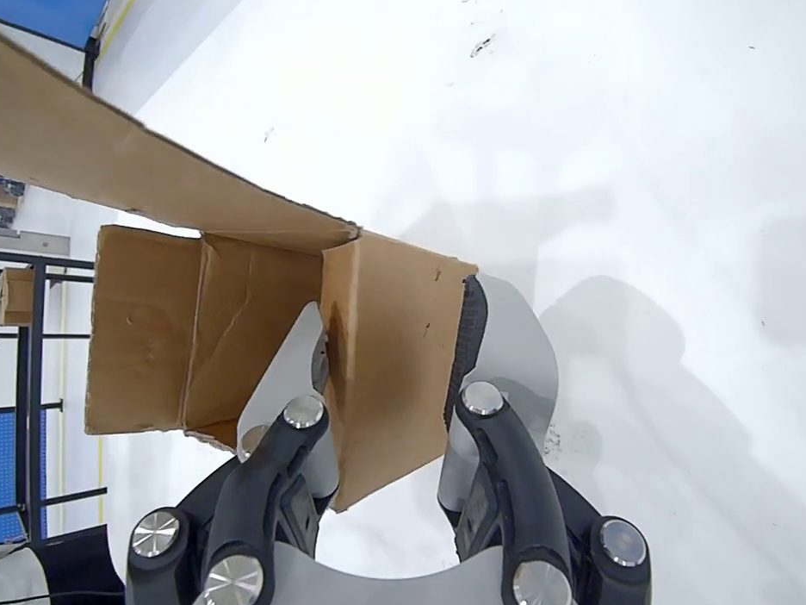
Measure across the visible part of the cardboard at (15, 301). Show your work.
Real span: about 15.3 cm
Edges: (15, 268), (15, 326)
Apparent span = 326 - 268 = 58 px
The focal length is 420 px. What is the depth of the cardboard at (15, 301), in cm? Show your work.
Distance = focal length * real span / apparent span = 420 * 15.3 / 58 = 110.8 cm
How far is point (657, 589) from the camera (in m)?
0.13
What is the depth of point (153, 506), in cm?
43.1
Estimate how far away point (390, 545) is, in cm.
21.3
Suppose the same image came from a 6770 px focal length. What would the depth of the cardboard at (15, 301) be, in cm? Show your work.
Distance = focal length * real span / apparent span = 6770 * 15.3 / 58 = 1785.9 cm
